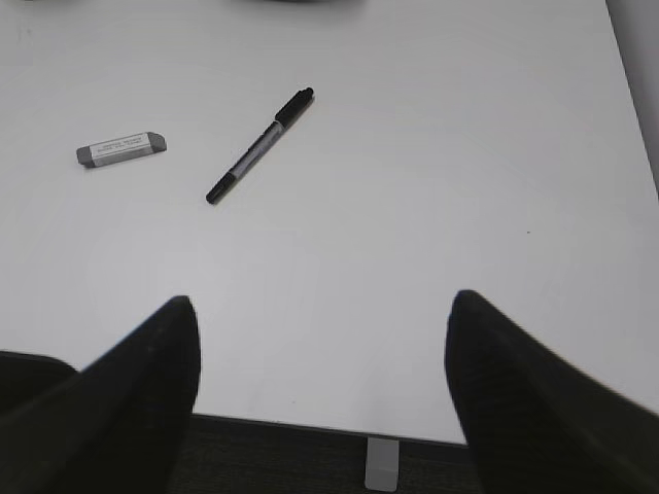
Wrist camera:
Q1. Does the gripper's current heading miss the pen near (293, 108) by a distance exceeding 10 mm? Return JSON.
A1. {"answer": true}

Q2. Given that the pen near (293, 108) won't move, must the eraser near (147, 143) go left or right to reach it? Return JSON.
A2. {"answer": "right"}

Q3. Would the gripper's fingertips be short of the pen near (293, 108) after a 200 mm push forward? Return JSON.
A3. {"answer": true}

